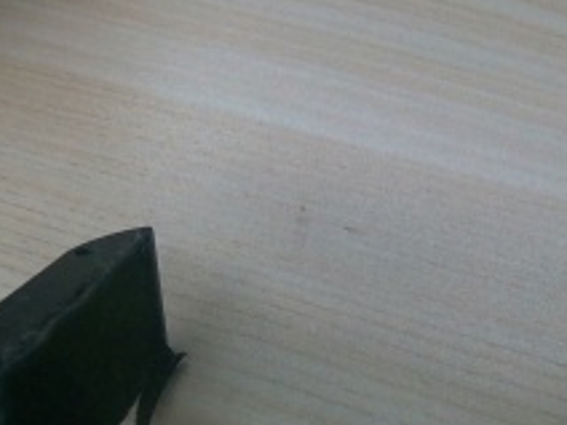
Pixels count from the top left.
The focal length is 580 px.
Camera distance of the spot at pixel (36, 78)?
Approx. 13.7 centimetres.
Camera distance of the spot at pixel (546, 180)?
Approx. 10.7 centimetres.
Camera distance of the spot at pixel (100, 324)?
Approx. 7.3 centimetres.
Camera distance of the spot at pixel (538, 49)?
Approx. 12.2 centimetres.
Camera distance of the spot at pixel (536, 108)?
Approx. 11.5 centimetres.
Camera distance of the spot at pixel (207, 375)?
Approx. 9.9 centimetres.
